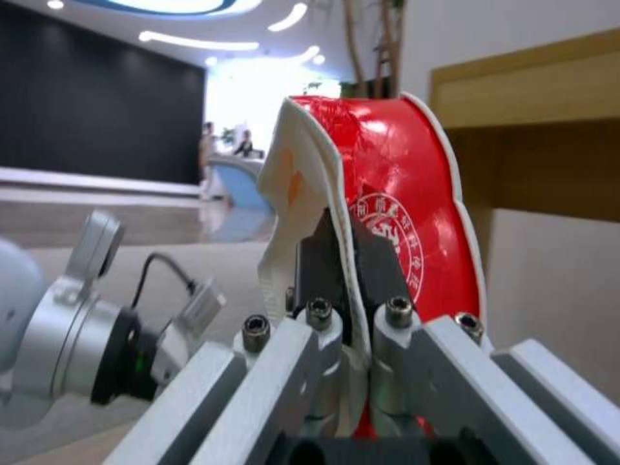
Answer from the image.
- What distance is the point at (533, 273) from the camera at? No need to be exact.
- About 112 centimetres from the camera.
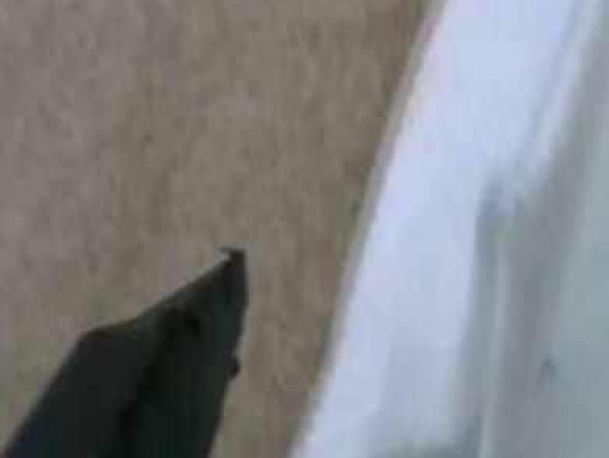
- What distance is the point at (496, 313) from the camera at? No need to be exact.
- About 17 centimetres from the camera.
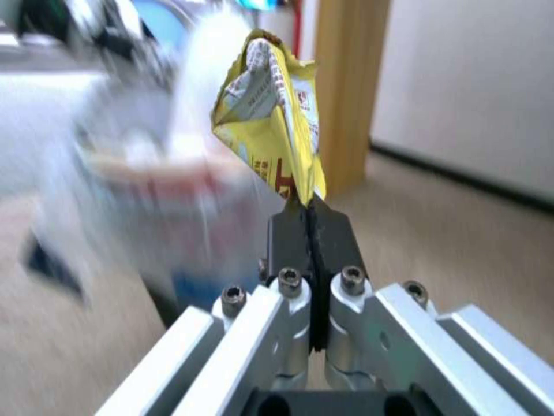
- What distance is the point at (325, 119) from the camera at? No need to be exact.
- About 84 centimetres from the camera.
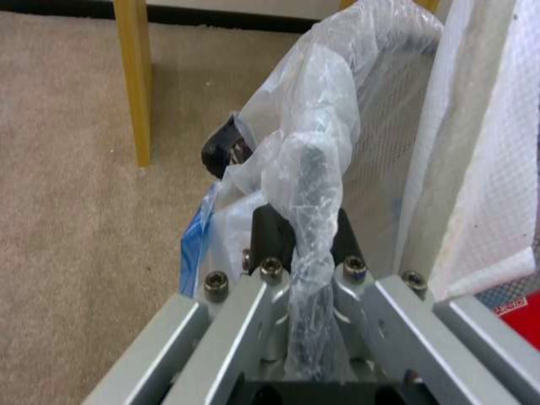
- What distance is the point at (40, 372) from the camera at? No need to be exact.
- About 36 centimetres from the camera.
